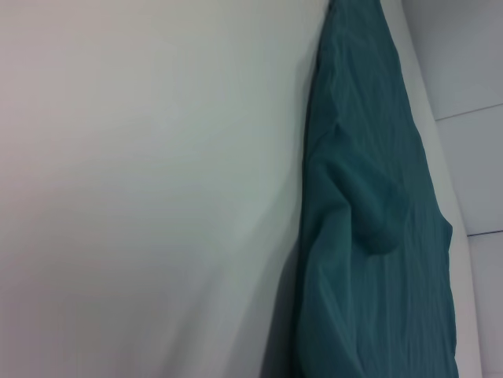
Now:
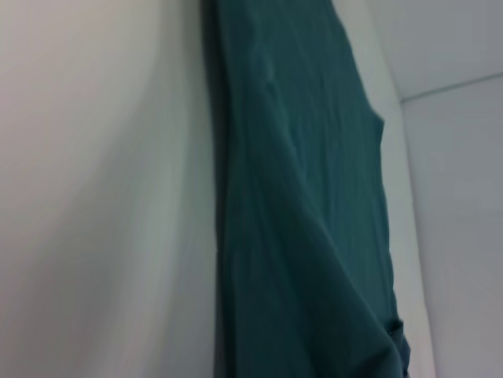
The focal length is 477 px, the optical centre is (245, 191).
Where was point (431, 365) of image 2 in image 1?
out of view
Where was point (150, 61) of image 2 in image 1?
[276, 196]
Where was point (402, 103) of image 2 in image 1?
[469, 237]
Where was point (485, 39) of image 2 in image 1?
out of view
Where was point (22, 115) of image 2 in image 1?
[186, 246]
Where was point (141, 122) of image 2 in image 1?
[265, 253]
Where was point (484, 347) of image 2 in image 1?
out of view
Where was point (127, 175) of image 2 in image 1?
[252, 305]
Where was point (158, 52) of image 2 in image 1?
[282, 188]
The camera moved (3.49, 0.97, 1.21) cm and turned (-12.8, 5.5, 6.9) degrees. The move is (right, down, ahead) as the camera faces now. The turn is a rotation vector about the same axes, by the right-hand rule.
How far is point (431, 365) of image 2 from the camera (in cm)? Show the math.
Match in image 1: out of view, so can't triangulate
Depth by eye: about 87.2 cm
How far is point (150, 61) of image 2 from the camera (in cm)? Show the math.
Match in image 1: (276, 196)
Lens distortion: small
Corrected for the turn = (276, 196) rotated by (12.8, -5.5, -6.9) degrees = (224, 87)
Parallax in x = 224 - 150 = 74 px
Pixels from centre = 224 - 245 = -21 px
Depth = (focal length * move right - pixels from centre * move ahead) / parallax = (477 * 3.49 - (-21) * 1.21) / 74 = (1664.73 - (-25.41)) / 74 = 1690.14 / 74 = 22.8 cm
